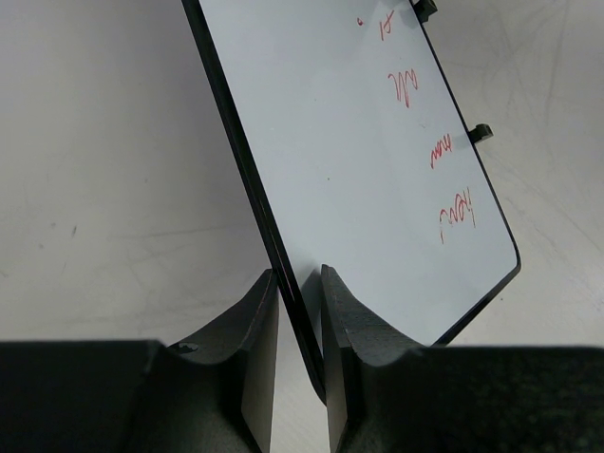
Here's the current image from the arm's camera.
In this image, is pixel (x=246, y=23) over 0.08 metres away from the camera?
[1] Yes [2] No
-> 1
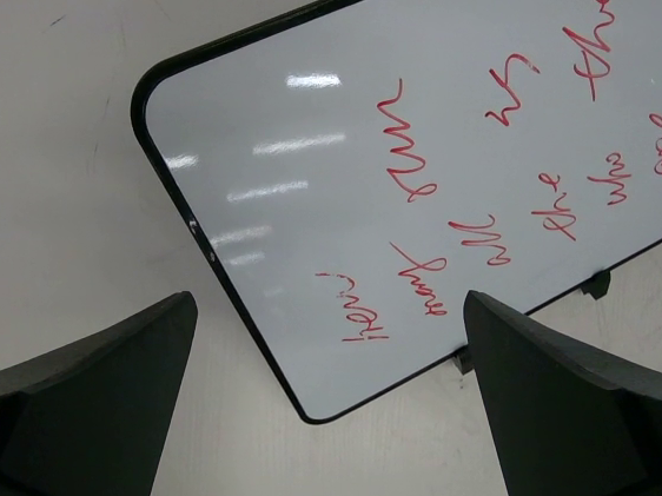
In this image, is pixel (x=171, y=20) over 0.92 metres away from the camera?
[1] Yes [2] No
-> 2
